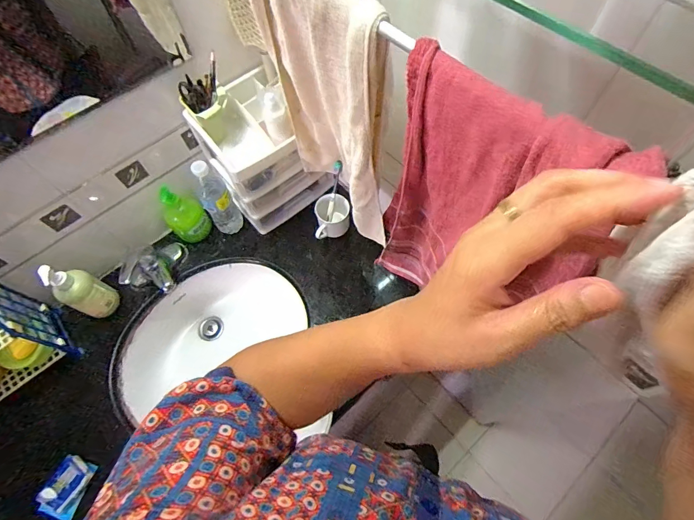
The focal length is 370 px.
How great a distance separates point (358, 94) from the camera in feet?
1.339

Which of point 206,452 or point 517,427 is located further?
point 517,427

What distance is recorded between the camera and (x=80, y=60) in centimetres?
171.3

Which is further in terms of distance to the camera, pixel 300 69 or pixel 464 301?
pixel 300 69

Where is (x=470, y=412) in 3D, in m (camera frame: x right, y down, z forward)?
(0.448, 0.552, 1.357)

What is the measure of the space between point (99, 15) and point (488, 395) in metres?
2.282

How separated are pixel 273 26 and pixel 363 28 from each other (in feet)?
0.698

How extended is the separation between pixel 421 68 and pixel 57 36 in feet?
5.834

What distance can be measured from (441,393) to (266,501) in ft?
4.207

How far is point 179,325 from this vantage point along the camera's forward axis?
37.27 inches

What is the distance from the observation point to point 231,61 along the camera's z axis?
0.735 m

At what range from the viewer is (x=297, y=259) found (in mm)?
934

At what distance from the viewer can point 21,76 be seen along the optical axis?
3.364 ft

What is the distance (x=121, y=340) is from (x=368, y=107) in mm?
769

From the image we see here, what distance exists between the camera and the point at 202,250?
91.6 cm

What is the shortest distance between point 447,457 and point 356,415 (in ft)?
1.174

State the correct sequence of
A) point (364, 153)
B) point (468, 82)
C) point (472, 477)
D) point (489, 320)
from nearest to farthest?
point (489, 320) → point (468, 82) → point (364, 153) → point (472, 477)

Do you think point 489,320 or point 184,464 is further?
point 184,464

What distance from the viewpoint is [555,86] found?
367 millimetres

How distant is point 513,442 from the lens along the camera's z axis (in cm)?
126.3

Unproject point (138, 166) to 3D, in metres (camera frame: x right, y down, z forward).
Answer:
(-0.426, -0.191, 0.766)

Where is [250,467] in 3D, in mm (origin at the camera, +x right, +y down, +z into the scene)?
(-74, 159, 287)

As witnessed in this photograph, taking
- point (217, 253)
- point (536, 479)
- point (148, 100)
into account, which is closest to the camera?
point (148, 100)
